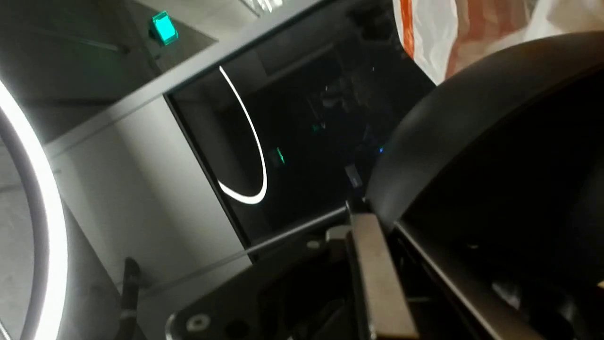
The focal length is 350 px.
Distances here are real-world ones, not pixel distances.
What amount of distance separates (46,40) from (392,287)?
3440 mm

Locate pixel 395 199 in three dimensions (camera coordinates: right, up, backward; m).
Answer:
(0.033, -0.010, -0.125)

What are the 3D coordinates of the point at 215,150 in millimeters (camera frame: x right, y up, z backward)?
(-680, 163, -2688)

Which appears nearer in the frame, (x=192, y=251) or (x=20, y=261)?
(x=20, y=261)

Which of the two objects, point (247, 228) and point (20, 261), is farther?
point (247, 228)

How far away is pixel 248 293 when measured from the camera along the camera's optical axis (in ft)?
0.302

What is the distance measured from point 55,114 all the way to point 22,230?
0.861m

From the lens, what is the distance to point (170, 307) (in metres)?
2.827

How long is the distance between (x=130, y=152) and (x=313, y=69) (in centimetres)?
149.4

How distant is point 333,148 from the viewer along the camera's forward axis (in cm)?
261.2

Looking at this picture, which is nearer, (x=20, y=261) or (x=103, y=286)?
(x=20, y=261)

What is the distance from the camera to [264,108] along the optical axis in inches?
103.17

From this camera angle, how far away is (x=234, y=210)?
2.755m

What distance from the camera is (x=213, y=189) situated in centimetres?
256.2

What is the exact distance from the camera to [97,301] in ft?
8.844

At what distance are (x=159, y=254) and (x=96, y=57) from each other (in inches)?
71.64

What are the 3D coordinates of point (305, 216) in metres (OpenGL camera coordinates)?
(0.013, -0.348, -2.727)

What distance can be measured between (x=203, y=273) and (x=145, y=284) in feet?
1.686

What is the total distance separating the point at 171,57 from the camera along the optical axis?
3360 mm

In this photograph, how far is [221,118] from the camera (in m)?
2.641

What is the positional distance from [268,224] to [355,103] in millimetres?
1164
